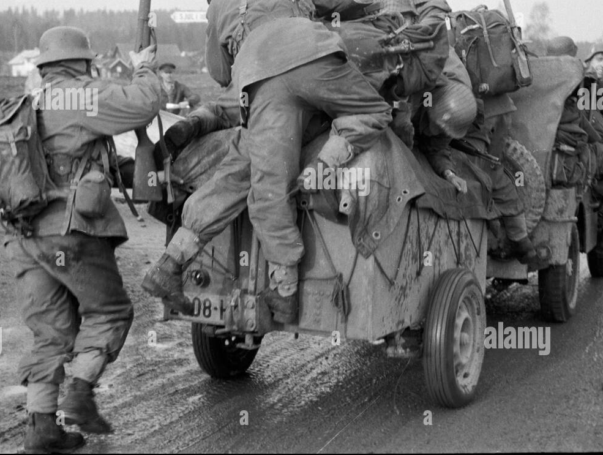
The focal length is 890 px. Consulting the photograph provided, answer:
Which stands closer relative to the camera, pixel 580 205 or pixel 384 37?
pixel 384 37

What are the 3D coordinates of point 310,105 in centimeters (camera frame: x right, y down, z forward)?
(4, -63, 464)

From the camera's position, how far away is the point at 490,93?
664 cm

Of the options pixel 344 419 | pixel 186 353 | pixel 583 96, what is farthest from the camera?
pixel 583 96

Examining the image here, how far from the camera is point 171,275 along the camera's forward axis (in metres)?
4.59

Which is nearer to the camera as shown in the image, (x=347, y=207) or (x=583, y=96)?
(x=347, y=207)

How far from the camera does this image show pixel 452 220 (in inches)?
213

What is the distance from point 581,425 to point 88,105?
3.28 meters

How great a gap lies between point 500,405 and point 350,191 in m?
1.91

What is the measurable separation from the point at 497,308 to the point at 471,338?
2703 mm

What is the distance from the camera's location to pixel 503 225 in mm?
6654

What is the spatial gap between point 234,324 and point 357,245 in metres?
0.82

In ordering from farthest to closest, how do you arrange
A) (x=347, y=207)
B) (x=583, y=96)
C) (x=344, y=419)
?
(x=583, y=96)
(x=344, y=419)
(x=347, y=207)

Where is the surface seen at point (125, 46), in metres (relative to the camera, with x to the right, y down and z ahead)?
(-6.67, -6.86, 33.99)

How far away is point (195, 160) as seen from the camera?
5056 mm

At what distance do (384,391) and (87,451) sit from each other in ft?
6.39

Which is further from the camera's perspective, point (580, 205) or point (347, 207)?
point (580, 205)

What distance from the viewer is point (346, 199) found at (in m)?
4.44

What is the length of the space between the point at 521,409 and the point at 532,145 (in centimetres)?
252

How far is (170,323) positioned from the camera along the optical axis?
7.30 metres

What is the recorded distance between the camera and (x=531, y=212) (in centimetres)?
699

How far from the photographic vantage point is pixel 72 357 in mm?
4814
